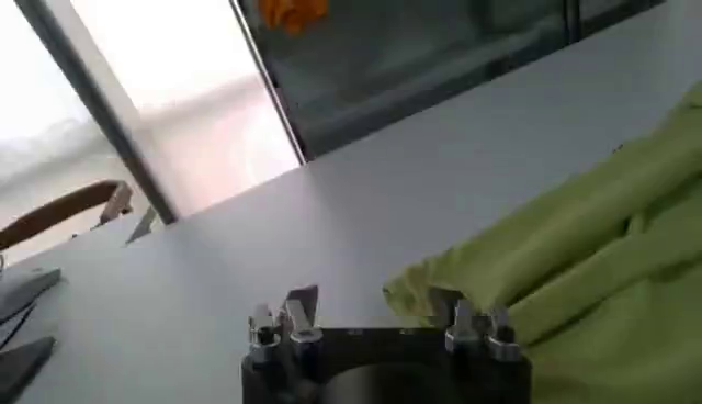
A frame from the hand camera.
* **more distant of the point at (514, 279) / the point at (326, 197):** point at (326, 197)
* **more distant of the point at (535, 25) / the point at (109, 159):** point at (109, 159)
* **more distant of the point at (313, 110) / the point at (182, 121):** point at (182, 121)
